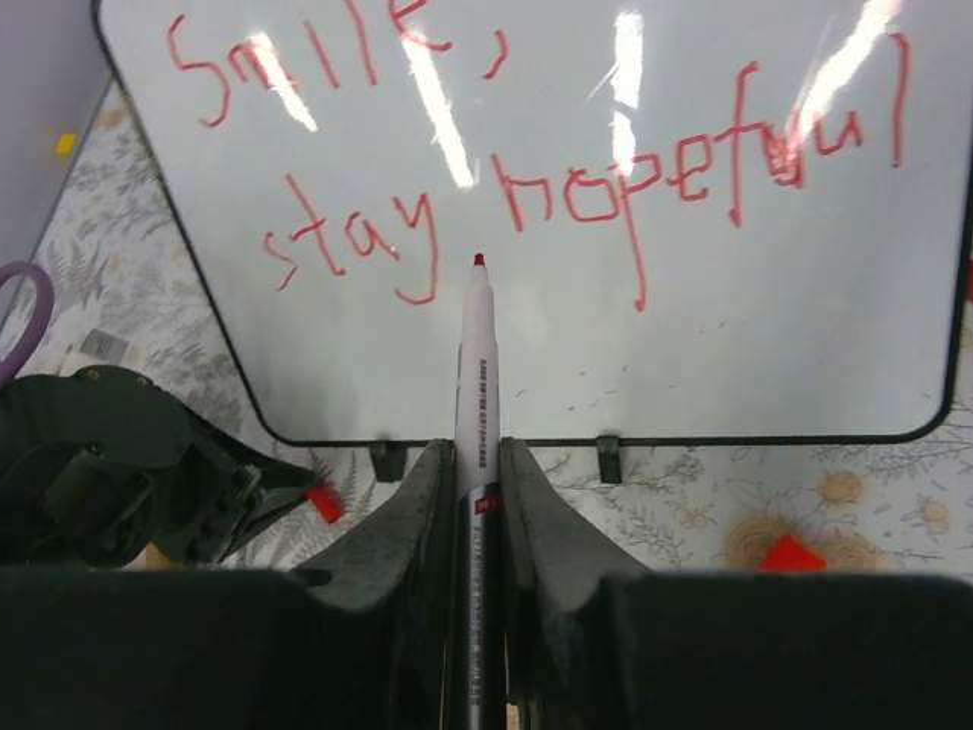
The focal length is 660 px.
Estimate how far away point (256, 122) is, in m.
0.357
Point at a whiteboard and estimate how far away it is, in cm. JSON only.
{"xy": [695, 160], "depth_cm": 30.1}
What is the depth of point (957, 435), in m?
0.350
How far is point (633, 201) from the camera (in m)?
0.318
